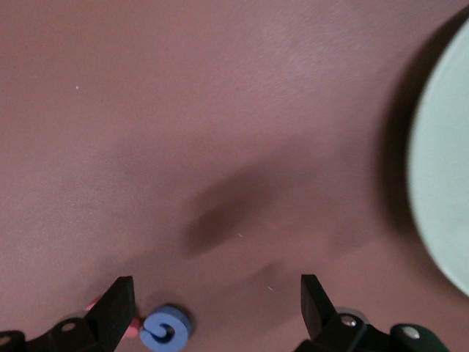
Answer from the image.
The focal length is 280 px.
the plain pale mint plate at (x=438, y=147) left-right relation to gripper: right
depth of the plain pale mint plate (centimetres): 16.1
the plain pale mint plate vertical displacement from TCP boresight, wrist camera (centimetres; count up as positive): 7.7
